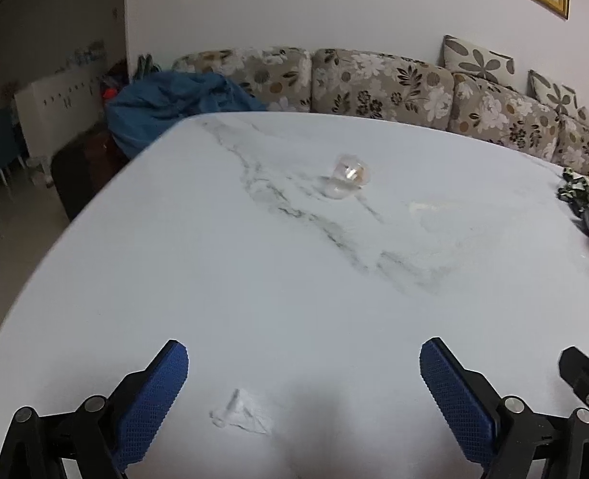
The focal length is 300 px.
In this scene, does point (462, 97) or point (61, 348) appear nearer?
point (61, 348)

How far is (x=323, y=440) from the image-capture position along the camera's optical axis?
0.440 ft

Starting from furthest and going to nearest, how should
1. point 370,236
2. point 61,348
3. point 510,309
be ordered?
point 370,236 → point 510,309 → point 61,348

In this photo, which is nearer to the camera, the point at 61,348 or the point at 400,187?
the point at 61,348

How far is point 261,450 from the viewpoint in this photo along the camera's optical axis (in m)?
0.13

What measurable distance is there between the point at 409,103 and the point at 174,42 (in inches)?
54.20

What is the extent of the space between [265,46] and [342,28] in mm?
432

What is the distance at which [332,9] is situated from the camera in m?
1.24

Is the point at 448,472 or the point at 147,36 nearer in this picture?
the point at 448,472

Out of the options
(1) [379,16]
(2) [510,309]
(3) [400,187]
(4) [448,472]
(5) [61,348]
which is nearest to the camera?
(4) [448,472]

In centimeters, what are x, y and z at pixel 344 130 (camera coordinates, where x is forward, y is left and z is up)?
(49.9, -8.7, 19.5)

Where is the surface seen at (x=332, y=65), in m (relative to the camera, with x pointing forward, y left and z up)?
(1.312, -0.185, 0.892)

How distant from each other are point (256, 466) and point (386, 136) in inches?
20.47

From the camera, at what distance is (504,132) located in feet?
4.39

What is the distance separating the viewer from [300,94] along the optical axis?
4.597 ft

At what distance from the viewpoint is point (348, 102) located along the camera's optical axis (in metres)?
1.40

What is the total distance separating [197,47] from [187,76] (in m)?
0.38

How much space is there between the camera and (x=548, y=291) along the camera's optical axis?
0.21 meters

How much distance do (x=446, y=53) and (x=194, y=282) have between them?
6.043 ft

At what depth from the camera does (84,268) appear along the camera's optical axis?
0.23 metres

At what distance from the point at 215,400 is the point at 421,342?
0.14m

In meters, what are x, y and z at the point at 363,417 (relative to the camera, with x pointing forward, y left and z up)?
(0.145, -0.039, -0.102)

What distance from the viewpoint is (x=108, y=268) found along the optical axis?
233 mm
